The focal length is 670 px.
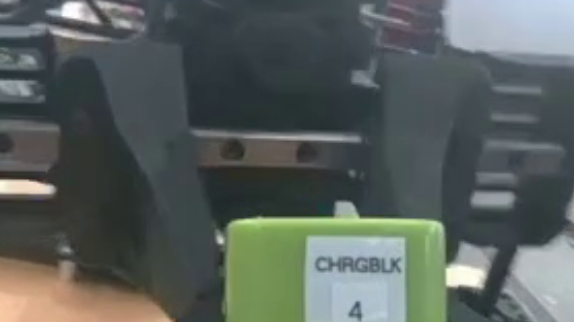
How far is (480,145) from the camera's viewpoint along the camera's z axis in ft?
0.591

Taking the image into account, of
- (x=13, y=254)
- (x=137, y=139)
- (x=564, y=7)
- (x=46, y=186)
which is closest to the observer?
(x=137, y=139)

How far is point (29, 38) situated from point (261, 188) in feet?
0.240

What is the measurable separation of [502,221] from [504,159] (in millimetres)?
23

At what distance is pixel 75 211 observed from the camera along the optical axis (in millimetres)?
177

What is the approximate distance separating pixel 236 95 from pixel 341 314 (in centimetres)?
11.0

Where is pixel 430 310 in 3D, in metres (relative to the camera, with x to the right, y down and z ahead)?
(0.020, 0.021, 0.091)

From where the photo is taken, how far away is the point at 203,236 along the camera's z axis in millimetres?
129

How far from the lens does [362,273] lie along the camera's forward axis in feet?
0.300

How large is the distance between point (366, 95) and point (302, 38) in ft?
0.079

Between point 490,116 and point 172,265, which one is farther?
point 490,116

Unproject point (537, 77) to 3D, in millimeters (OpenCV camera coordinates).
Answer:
(68, -22, 186)

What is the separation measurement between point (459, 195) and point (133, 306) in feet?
1.364

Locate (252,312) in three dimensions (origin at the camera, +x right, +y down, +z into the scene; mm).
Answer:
(-5, 21, 90)

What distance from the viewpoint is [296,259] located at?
92 mm

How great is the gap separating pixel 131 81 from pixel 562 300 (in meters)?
3.475

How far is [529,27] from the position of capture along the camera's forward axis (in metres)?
0.403

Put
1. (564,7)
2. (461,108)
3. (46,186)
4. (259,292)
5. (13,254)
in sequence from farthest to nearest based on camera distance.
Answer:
(13,254) > (564,7) > (46,186) > (461,108) > (259,292)

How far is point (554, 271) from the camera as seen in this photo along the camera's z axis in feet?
11.957

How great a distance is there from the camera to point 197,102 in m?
0.189

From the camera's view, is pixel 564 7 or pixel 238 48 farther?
pixel 564 7

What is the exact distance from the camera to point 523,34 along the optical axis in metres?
0.405

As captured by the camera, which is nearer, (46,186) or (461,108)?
(461,108)
